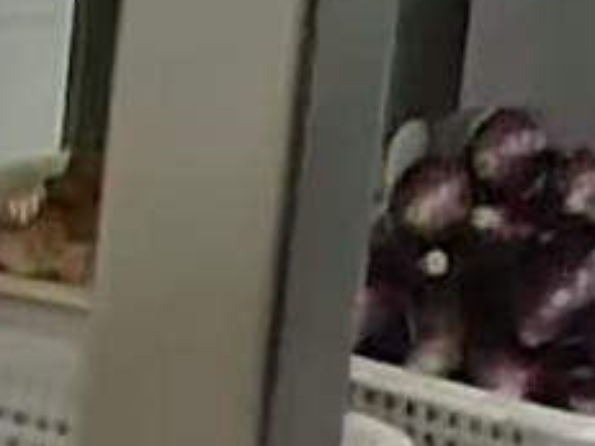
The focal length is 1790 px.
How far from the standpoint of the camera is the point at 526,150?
0.811 metres

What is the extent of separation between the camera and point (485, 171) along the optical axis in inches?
31.37

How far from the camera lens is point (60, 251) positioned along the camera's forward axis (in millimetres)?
929

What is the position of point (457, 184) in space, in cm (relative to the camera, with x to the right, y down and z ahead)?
(7.0, -1.7, 78.2)

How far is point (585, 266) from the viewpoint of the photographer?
2.758 ft

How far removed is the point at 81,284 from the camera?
920mm

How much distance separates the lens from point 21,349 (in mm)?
760

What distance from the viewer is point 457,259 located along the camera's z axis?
31.83 inches

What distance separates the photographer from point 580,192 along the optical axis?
787 millimetres

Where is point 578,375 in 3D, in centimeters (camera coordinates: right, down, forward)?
(12.7, 6.9, 80.9)

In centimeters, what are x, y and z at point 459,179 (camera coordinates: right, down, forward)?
(7.1, -1.9, 78.4)

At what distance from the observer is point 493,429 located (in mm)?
774
